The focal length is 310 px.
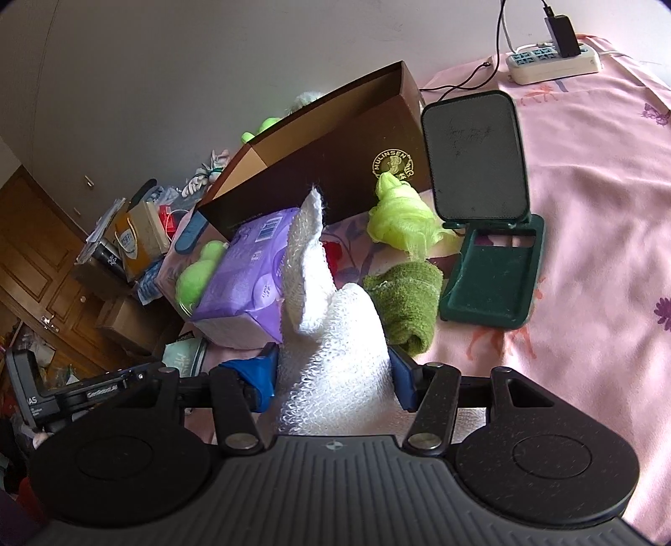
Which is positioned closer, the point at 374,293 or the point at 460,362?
the point at 460,362

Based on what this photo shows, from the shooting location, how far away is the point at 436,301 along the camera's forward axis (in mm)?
220

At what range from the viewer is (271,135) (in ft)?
1.729

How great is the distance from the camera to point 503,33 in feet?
1.499

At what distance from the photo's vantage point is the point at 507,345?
0.580 ft

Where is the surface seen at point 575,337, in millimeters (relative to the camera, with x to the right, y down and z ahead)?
(152, 41, 152)

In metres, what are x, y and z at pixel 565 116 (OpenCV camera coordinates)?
(0.287, -0.195, 0.273)

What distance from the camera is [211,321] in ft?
0.982

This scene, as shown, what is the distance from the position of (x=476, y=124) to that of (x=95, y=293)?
68.47 inches

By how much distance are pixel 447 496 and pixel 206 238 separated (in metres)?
0.718

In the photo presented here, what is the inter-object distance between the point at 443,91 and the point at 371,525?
2.094 ft

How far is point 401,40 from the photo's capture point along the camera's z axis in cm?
55.8

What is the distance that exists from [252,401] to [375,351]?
0.049 m

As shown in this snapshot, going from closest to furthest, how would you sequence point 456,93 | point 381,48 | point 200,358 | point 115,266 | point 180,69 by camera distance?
point 200,358 → point 456,93 → point 381,48 → point 180,69 → point 115,266

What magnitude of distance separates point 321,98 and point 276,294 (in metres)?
0.352

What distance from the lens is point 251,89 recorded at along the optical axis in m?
0.766

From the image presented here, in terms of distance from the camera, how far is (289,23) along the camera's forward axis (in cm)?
58.3

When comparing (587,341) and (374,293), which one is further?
(374,293)

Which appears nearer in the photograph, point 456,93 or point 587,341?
point 587,341

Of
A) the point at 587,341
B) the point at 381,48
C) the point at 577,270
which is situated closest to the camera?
the point at 587,341

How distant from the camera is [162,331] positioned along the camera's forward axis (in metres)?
1.249

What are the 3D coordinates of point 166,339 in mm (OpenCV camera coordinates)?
(-769, 301, 1254)

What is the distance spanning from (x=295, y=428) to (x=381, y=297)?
0.146 meters
